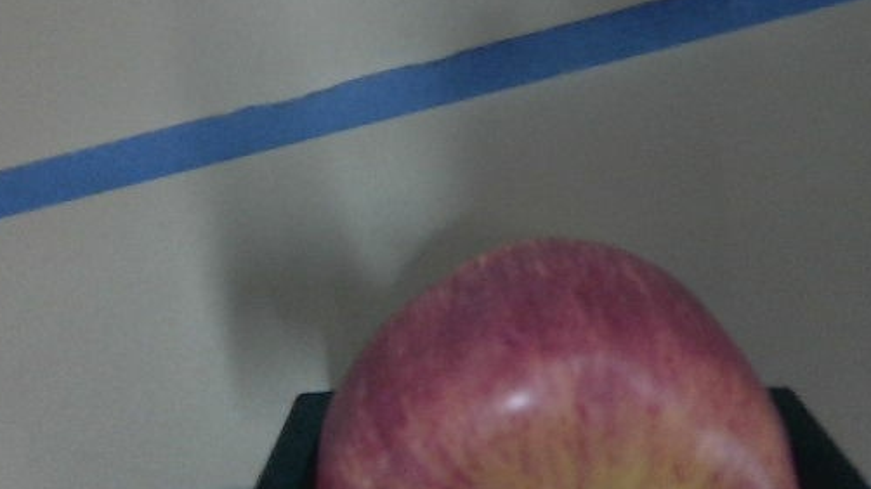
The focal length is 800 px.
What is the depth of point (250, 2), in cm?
17.0
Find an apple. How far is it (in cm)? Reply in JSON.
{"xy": [556, 397], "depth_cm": 11.8}
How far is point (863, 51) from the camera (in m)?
0.165
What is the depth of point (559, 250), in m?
0.142
